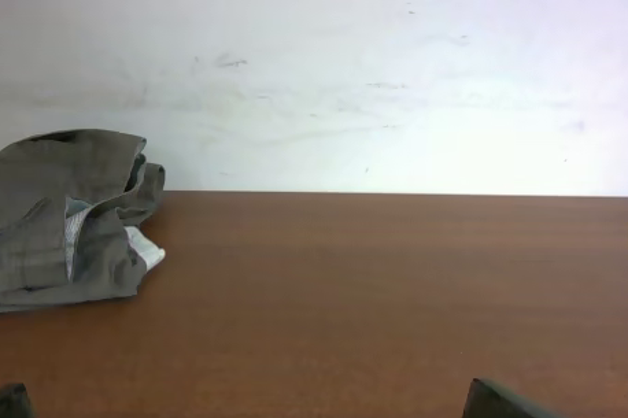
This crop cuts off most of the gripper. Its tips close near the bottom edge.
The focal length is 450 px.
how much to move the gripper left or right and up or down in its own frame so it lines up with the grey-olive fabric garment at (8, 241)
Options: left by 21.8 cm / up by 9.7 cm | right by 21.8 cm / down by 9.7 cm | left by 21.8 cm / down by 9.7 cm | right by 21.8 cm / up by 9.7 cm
left by 21.8 cm / down by 9.7 cm
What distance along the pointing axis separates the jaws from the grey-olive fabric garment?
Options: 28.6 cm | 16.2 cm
28.6 cm
